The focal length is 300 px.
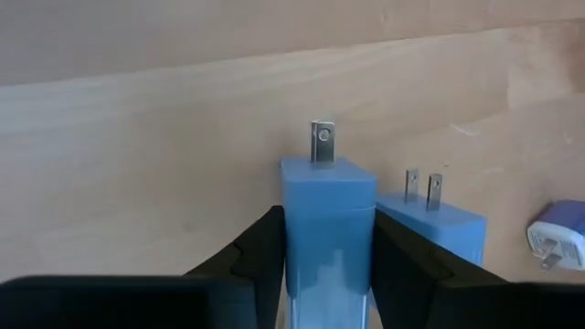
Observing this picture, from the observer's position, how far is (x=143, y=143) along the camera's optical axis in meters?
0.107

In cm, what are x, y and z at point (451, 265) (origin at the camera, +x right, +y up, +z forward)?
(3.4, -2.1, 6.4)

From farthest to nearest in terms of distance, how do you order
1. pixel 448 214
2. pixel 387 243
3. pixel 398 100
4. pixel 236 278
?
pixel 398 100 → pixel 448 214 → pixel 387 243 → pixel 236 278

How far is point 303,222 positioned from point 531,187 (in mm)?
197

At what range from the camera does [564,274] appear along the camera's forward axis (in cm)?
23.2

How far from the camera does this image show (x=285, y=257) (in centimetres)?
9.0

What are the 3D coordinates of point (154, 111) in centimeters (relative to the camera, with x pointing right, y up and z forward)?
(-5.1, 2.0, 10.7)

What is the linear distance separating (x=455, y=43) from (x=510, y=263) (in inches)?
6.17

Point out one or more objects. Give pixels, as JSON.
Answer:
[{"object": "metal prong", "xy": [322, 144]}]

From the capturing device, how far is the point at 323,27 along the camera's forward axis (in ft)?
0.412

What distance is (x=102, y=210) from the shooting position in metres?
0.106

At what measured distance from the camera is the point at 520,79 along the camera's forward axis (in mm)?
178

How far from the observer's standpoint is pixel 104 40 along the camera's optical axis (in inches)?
3.84

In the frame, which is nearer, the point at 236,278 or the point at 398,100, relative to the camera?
the point at 236,278

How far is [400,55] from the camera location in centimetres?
14.3

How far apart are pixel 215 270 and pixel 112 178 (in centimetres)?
6.8

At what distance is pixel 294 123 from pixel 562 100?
194mm

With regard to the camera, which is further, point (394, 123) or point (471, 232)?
point (394, 123)
